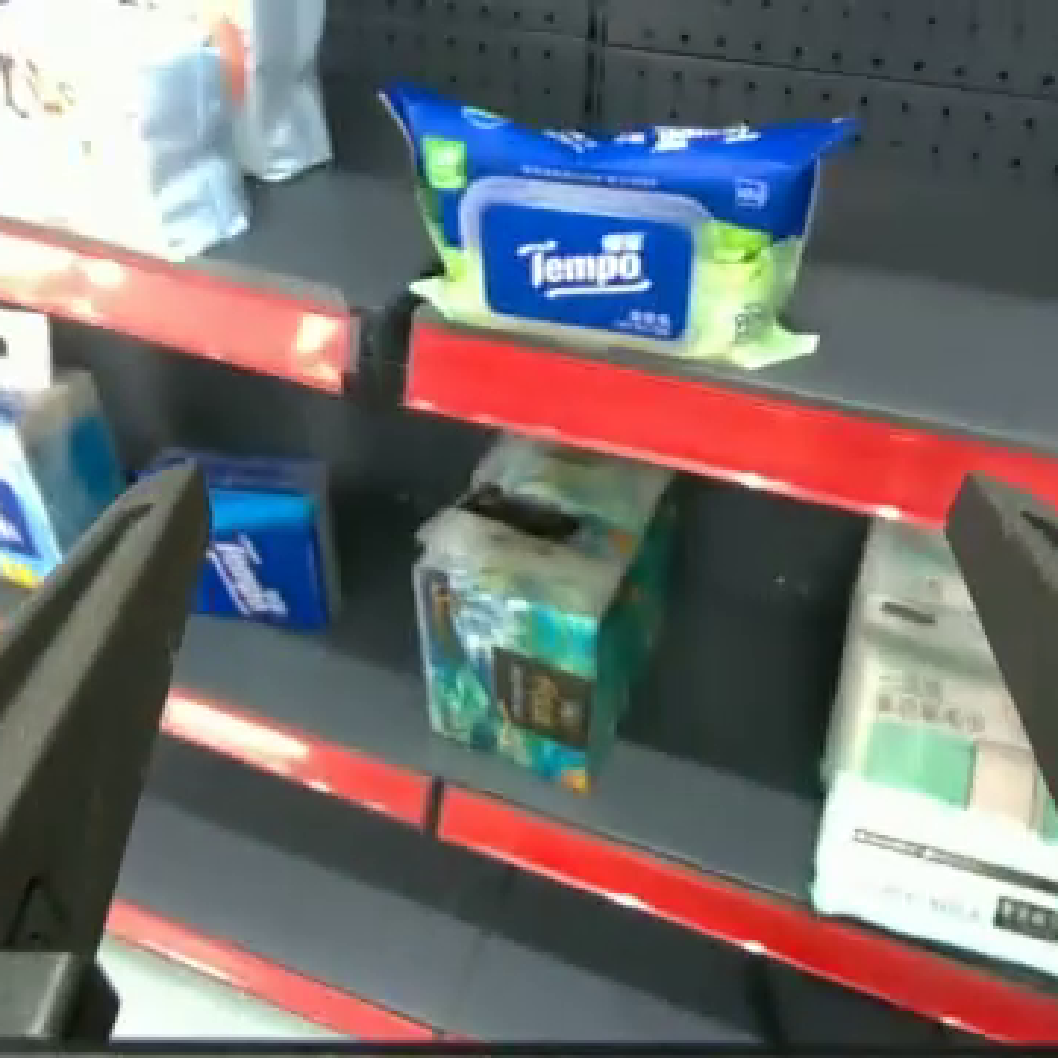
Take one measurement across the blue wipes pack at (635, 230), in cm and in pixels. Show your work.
Physical size ≈ 16.6 cm
Endpoints: (424, 215), (802, 243)
Size in pixels = √((802 − 424)² + (243 − 215)²) = 379 px
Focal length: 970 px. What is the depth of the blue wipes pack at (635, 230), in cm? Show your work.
Distance = focal length × physical size / size in pixels = 970 × 16.6 / 379 = 42.5 cm
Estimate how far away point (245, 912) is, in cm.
101.1
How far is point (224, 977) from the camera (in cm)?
99.6
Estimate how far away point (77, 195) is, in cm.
49.7
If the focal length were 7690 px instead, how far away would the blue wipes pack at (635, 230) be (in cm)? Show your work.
Distance = focal length × physical size / size in pixels = 7690 × 16.6 / 379 = 336.8 cm
